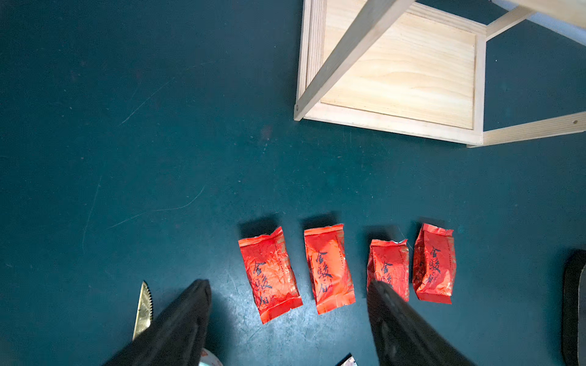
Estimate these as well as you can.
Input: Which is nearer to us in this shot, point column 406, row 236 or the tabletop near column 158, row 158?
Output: tabletop near column 158, row 158
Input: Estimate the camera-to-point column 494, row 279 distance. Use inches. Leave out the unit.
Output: 14
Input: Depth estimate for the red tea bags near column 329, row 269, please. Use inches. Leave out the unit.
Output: 10
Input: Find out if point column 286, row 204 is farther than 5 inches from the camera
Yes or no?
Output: Yes
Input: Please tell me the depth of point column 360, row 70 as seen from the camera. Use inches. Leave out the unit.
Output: 11
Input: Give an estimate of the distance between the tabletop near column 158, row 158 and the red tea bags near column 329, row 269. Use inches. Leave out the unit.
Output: 10
